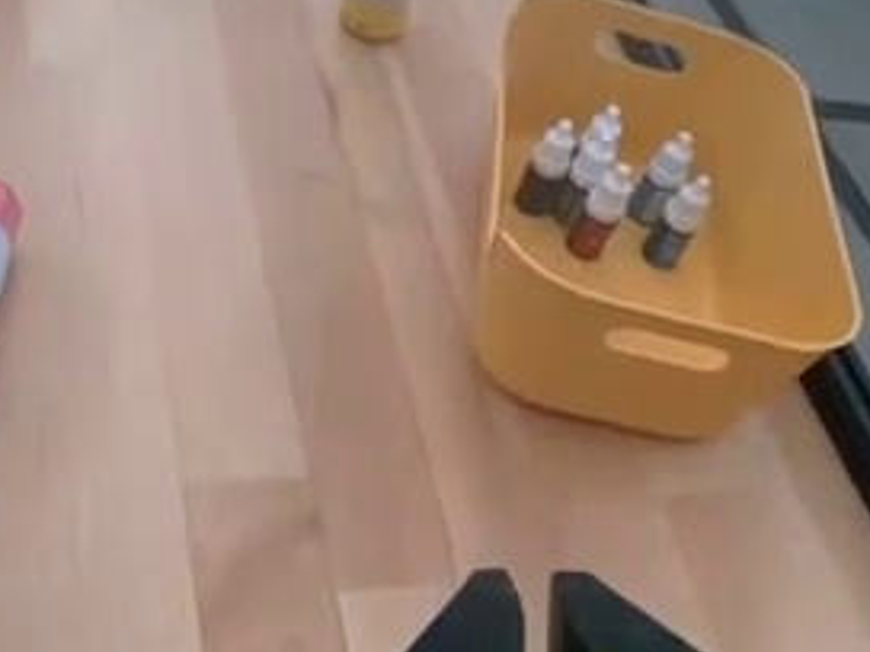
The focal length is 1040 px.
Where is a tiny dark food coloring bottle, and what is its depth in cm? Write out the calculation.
Location: (548, 167)
Edge pixels: (528, 211), (567, 120)
Span in the image = √((567 - 528)² + (211 - 120)²) = 99 px
True span ≈ 4.5 cm
Depth = focal length × true span / span in the image = 1040 × 4.5 / 99 = 47.3 cm
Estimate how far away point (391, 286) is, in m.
0.456
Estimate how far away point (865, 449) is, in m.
0.454
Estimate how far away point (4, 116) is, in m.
0.458
